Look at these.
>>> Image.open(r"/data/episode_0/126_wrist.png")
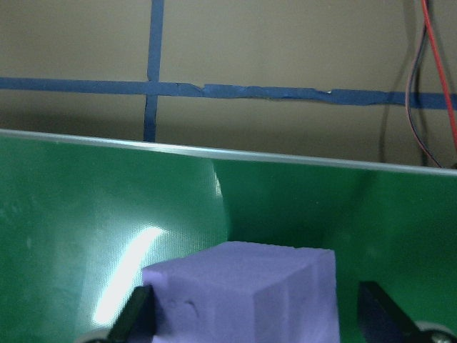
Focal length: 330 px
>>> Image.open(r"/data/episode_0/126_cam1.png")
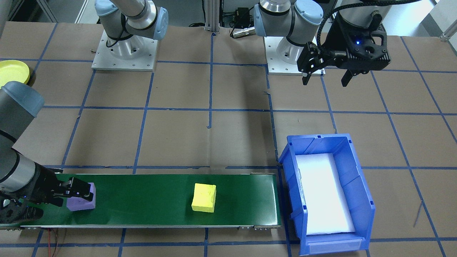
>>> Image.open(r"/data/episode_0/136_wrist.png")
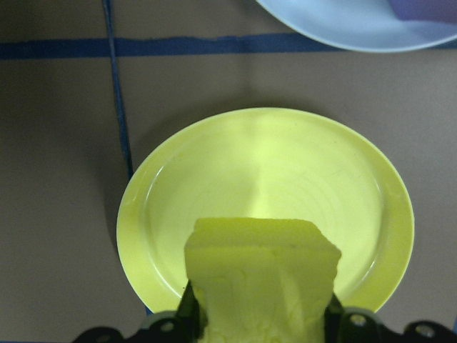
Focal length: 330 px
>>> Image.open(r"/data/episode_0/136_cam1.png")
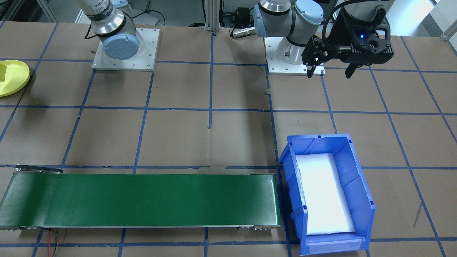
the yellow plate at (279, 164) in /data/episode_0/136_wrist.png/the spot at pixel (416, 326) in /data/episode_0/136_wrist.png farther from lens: yellow plate at (279, 164) in /data/episode_0/136_wrist.png
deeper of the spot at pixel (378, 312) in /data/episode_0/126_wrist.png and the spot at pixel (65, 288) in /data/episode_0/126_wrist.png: spot at pixel (65, 288) in /data/episode_0/126_wrist.png
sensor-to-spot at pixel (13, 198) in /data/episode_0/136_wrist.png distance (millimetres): 256
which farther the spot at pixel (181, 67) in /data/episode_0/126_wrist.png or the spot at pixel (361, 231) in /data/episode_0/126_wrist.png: spot at pixel (181, 67) in /data/episode_0/126_wrist.png
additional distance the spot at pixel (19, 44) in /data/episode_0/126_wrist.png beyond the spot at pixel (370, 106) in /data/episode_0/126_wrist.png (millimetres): 60
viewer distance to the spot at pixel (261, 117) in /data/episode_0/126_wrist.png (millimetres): 229
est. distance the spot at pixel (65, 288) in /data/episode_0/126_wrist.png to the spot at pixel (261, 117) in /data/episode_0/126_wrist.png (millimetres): 162
